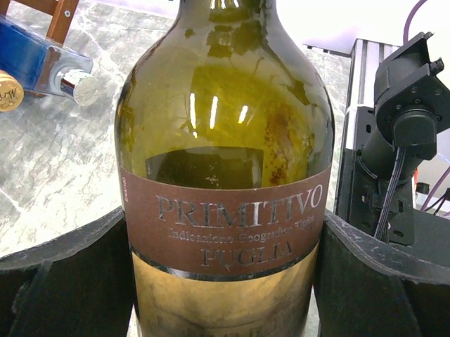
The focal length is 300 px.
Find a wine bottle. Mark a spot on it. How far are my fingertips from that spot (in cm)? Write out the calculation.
Where the fingertips would meet: pixel (229, 206), depth: about 14.9 cm
Wine bottle: pixel (224, 121), depth: about 7.7 cm
Forward = object depth - fingertip depth = 7.7 - 14.9 = -7.2 cm
Right of the fingertips: about 0.2 cm
Down from the fingertips: about -3.0 cm
Total distance = sqrt(forward^2 + right^2 + down^2) = sqrt((-7.2)^2 + 0.2^2 + (-3.0)^2) = 7.8 cm
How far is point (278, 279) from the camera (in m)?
0.092
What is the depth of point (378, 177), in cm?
35.1
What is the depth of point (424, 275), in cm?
6.1
